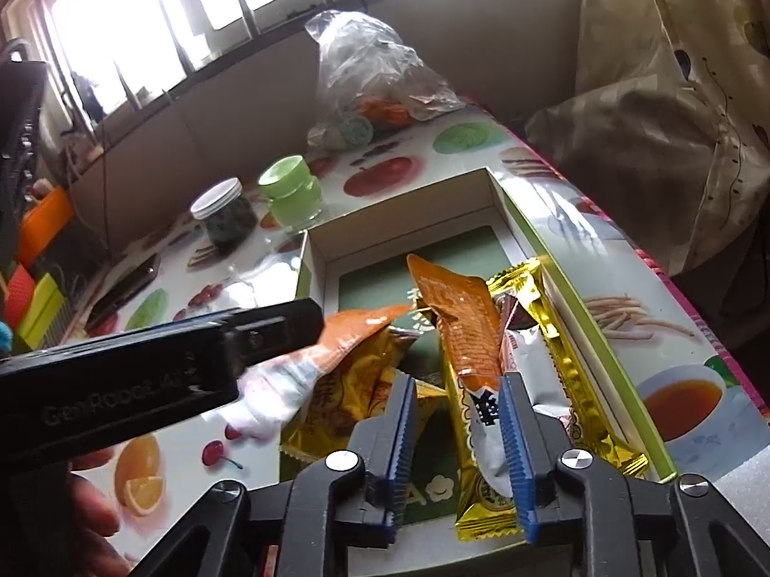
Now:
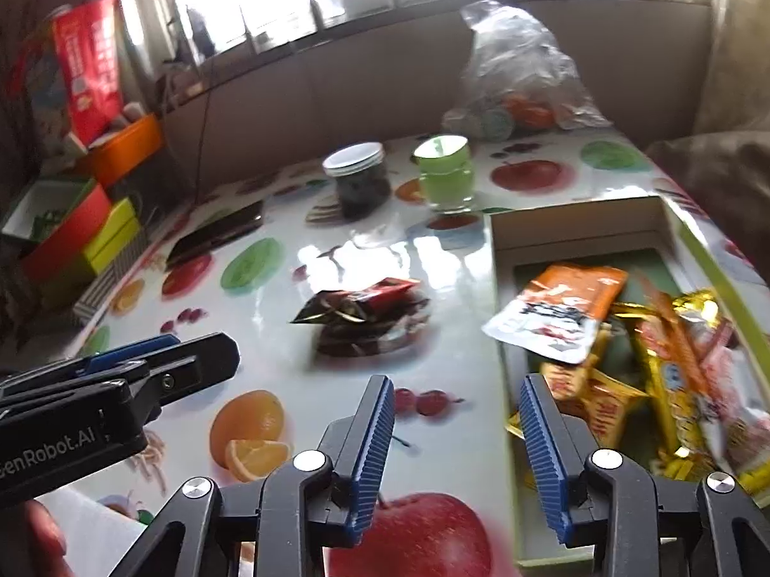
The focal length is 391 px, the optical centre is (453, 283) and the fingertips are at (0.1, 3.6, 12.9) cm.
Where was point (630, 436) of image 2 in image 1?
[434, 442]
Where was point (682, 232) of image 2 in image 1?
[507, 202]
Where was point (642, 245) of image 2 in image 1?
[477, 225]
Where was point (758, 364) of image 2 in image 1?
[588, 340]
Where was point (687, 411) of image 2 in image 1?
[472, 412]
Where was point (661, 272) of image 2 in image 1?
[493, 250]
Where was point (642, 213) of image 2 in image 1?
[474, 191]
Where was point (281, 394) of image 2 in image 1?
[159, 434]
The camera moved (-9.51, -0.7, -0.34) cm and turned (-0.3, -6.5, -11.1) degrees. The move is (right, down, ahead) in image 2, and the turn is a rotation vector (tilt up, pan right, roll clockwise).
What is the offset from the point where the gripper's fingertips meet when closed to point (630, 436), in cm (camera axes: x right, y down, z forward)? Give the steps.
In image 1: (434, 442)
Lens distortion: too large to triangulate
Depth by eye ≈ 17.7 cm
Right of the camera ≈ 9.2 cm
Down from the camera ≈ 7.9 cm
Offset = (right, down, depth) − fingertips = (9.2, 7.9, 17.7) − (0.1, 3.6, 12.9) = (9.1, 4.3, 4.8) cm
Would closing now pinch that exact spot? no
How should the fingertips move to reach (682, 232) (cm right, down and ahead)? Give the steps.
In image 1: (507, 202)
Lens distortion: too large to triangulate
Depth by eye ≈ 25.2 cm
Right of the camera ≈ 17.0 cm
Down from the camera ≈ -3.8 cm
Offset = (right, down, depth) − fingertips = (17.0, -3.8, 25.2) − (0.1, 3.6, 12.9) = (16.9, -7.4, 12.3) cm
Would closing now pinch that exact spot? no
